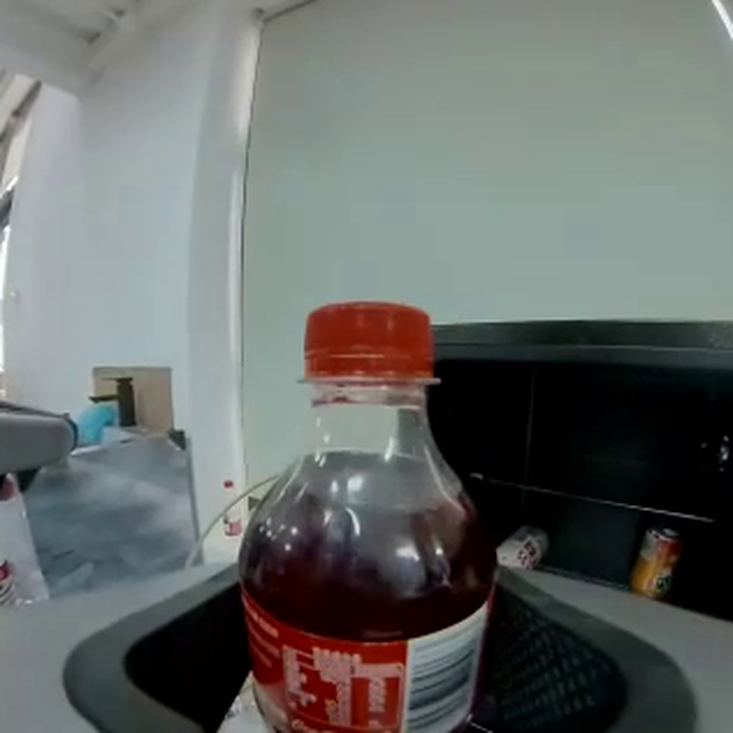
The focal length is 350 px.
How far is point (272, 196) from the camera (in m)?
1.124
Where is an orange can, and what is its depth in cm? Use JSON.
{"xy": [659, 555], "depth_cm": 39.1}
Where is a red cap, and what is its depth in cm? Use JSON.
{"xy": [356, 339], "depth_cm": 8.6}
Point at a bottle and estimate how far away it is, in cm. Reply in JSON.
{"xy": [365, 557], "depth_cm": 7.3}
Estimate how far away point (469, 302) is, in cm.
90.6
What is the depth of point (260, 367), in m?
1.220
